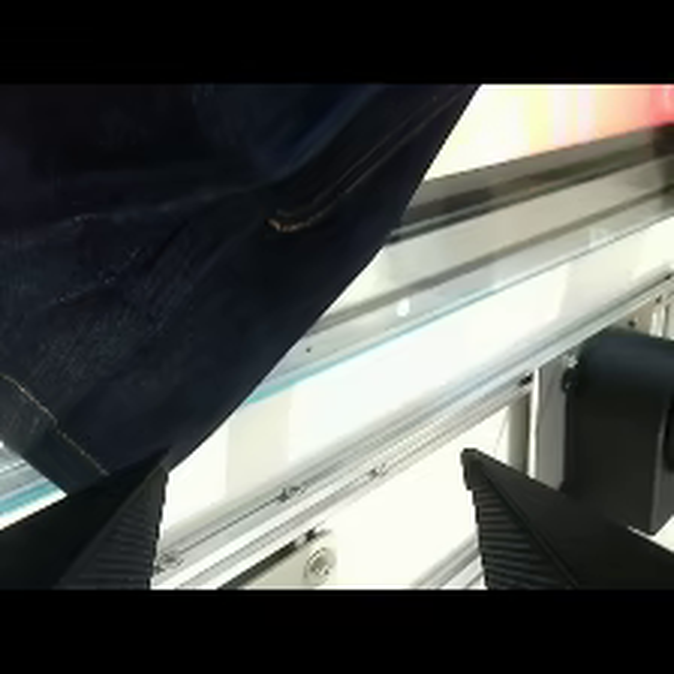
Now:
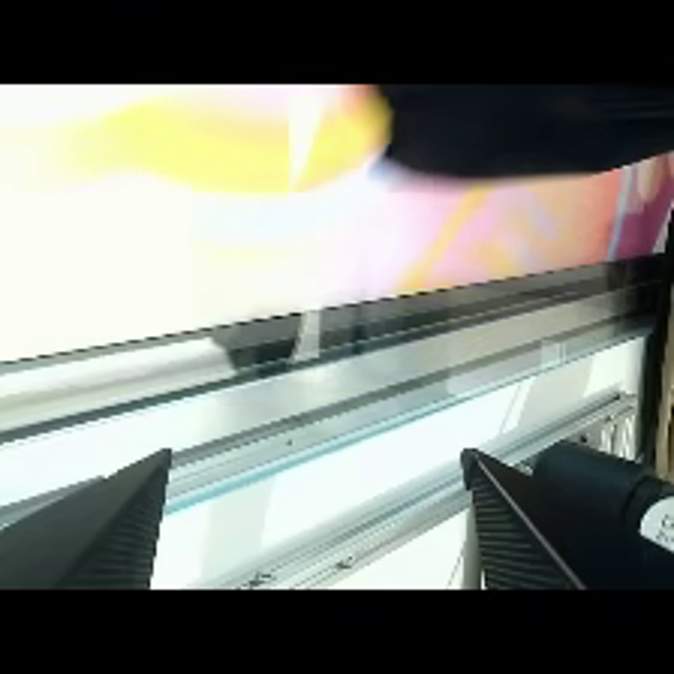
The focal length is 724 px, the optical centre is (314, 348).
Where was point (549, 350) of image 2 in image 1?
[593, 229]
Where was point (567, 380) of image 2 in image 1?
[613, 261]
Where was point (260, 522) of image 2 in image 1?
[285, 434]
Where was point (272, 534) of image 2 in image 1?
[299, 445]
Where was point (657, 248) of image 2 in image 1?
out of view
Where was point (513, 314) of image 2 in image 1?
[552, 192]
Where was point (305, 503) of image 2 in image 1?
[332, 412]
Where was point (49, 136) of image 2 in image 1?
out of view
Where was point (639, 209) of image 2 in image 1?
out of view
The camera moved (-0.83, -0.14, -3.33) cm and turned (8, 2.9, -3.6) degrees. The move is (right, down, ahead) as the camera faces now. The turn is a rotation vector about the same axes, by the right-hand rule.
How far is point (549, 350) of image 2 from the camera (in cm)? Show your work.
Same point in image 1: (593, 229)
Lens distortion: small
With the camera's turn undone = (593, 229) rotated by (-8, -2.9, 3.6) degrees = (552, 348)
Disparity in x = 552 - 549 = 3 px, too small to triangulate
Depth ≈ 56.9 cm
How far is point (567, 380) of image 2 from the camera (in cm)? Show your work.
Same point in image 1: (613, 261)
Lens distortion: small
With the camera's turn undone = (613, 261) rotated by (-8, -2.9, 3.6) degrees = (571, 380)
Disparity in x = 571 - 567 = 4 px, too small to triangulate
Depth ≈ 60.4 cm
